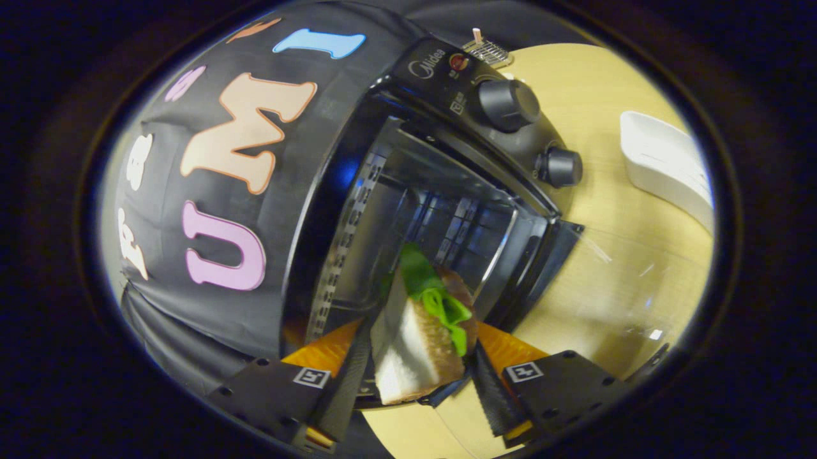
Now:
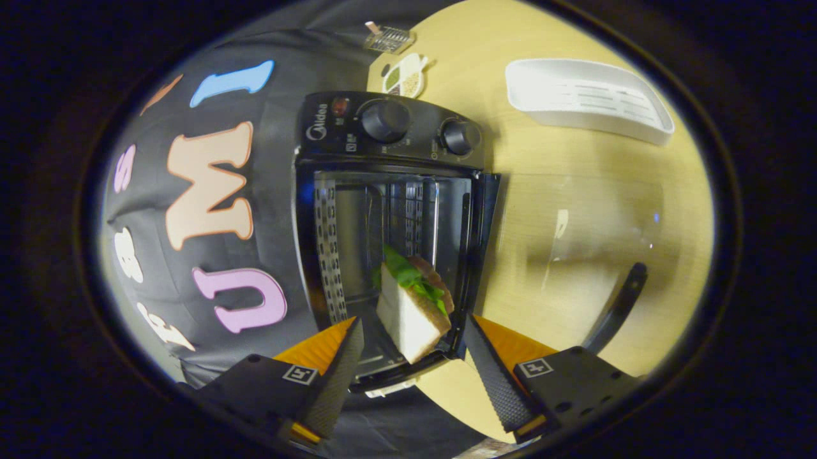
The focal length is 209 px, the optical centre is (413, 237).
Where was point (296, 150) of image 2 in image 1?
[379, 81]
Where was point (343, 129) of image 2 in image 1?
[455, 83]
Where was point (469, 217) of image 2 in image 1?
[528, 265]
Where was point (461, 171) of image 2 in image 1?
[545, 206]
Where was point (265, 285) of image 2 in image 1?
[250, 249]
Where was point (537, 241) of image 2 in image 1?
[582, 314]
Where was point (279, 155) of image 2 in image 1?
[327, 126]
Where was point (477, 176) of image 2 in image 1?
[553, 220]
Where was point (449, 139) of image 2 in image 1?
[553, 163]
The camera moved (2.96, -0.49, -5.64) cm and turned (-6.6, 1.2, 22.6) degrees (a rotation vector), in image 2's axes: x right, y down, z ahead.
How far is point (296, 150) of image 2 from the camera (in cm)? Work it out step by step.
Same point in image 1: (379, 81)
Lens distortion: too large to triangulate
Depth by eye: about 10.4 cm
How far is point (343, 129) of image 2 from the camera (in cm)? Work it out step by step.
Same point in image 1: (455, 83)
Lens distortion: too large to triangulate
Depth by eye: about 11.3 cm
